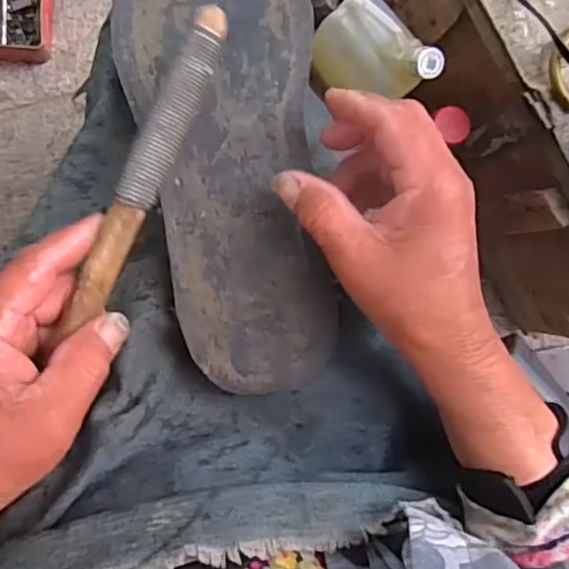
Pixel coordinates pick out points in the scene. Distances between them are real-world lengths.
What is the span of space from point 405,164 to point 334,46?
398 millimetres

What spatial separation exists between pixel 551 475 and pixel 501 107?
1.289 feet

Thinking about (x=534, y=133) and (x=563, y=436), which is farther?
(x=534, y=133)

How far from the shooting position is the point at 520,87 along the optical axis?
0.554m

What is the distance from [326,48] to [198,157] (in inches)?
14.67

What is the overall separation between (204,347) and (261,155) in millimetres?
105

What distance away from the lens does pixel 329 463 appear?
326mm

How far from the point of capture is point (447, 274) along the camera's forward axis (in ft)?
0.907

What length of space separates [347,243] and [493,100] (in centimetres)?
38.3

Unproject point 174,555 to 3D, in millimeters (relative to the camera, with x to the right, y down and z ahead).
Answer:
(-43, 99, 243)

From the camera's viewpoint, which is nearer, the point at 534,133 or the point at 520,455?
the point at 520,455

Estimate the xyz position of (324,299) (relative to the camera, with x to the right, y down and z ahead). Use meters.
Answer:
(0.020, 0.005, 0.330)

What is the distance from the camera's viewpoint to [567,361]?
791 mm

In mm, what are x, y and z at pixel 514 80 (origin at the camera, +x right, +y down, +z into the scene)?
(203, -186, 556)

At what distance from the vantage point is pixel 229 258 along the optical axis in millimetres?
326

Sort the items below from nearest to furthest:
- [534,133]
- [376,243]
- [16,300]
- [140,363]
[16,300], [376,243], [140,363], [534,133]

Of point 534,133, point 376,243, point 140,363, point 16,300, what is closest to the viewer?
point 16,300

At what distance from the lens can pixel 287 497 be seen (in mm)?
276

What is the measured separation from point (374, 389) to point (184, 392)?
0.099m

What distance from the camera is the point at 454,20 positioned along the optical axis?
57.4cm

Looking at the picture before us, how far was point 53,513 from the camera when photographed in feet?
0.902

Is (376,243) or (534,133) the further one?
(534,133)

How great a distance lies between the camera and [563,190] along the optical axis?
0.579 metres
